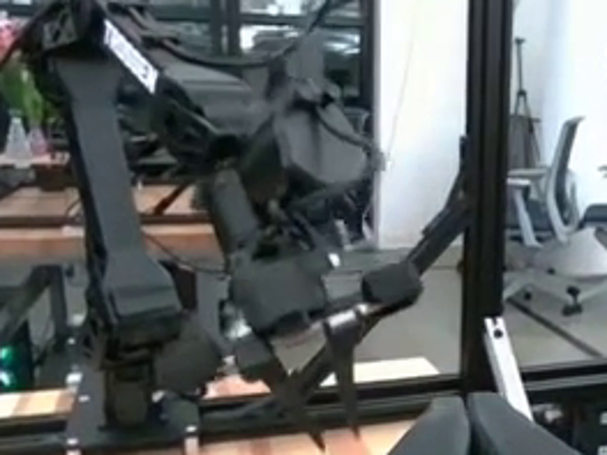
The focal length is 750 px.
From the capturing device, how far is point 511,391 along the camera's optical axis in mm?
725

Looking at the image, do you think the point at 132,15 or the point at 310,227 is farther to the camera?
the point at 132,15

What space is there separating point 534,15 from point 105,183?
3.759m

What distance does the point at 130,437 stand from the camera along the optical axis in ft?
2.367

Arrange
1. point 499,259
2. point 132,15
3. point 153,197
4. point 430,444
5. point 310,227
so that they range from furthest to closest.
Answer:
point 153,197 → point 499,259 → point 132,15 → point 310,227 → point 430,444

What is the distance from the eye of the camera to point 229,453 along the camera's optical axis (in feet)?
2.354

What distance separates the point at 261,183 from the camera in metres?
0.515

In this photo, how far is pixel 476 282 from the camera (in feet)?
2.515

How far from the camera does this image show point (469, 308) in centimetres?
77.6

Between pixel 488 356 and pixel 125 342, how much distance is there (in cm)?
36.1

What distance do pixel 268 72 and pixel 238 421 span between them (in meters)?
0.356

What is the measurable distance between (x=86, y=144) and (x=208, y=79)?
0.194 meters

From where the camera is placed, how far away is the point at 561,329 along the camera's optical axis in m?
3.578

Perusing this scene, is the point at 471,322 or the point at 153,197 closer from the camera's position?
the point at 471,322

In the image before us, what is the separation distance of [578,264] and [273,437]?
3574mm

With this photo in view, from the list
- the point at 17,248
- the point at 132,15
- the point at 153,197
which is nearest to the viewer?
the point at 132,15

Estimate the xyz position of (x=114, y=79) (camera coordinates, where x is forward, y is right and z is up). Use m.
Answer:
(0.741, -0.173, 0.136)

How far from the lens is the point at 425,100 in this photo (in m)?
4.400

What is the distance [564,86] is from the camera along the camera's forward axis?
4003 millimetres

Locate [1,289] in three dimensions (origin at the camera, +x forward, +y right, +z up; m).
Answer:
(2.031, -0.769, -0.166)

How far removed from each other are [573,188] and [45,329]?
271.0 centimetres

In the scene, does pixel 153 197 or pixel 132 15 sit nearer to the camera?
pixel 132 15

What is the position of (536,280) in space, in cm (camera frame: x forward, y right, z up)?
(397.9, 128.3, -28.9)
